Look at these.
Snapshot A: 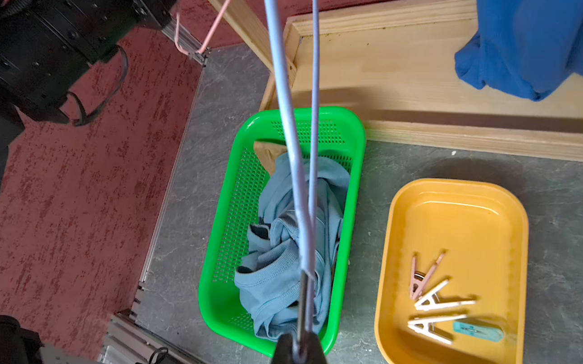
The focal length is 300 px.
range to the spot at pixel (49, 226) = 25.9 inches
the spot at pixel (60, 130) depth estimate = 25.9 inches
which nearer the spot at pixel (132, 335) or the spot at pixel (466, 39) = The spot at pixel (466, 39)
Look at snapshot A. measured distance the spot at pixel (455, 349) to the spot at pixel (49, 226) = 31.3 inches
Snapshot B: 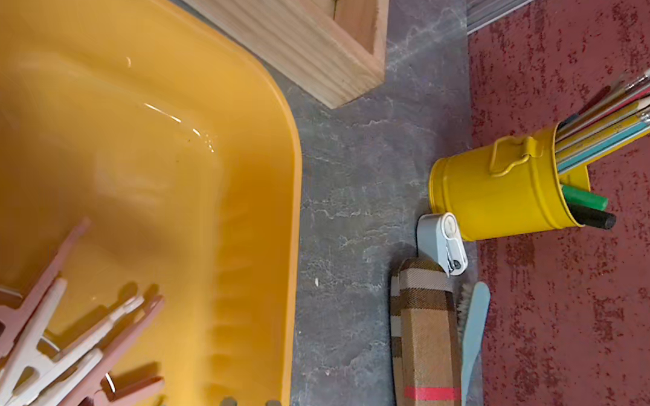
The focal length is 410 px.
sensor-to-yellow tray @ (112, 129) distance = 8.3 inches
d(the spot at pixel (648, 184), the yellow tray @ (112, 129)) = 20.5 inches
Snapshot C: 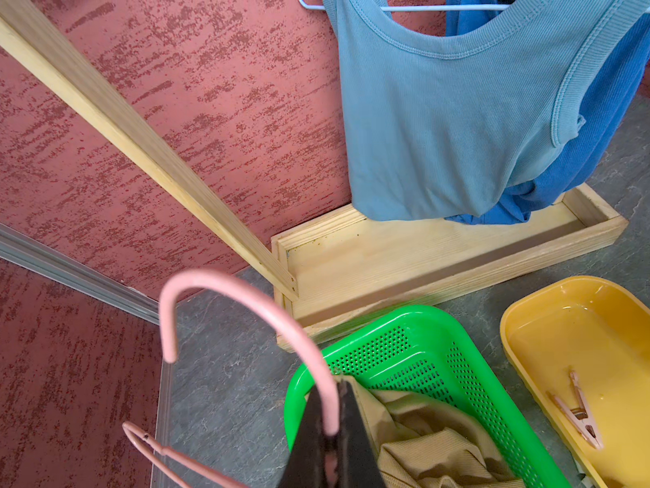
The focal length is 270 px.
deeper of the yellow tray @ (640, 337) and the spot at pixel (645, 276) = The spot at pixel (645, 276)
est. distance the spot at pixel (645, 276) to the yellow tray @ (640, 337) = 4.3 inches
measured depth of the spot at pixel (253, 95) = 16.8 inches
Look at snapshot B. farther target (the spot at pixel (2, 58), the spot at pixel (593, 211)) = The spot at pixel (593, 211)
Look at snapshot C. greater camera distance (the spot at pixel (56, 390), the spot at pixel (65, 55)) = The spot at pixel (56, 390)
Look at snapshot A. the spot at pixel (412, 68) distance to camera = 21.9 inches
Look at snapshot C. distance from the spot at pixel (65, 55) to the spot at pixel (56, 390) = 19.7 inches
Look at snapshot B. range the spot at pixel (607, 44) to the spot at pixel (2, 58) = 24.2 inches
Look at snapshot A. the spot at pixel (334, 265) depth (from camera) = 18.0 inches
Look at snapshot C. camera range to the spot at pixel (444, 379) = 16.1 inches
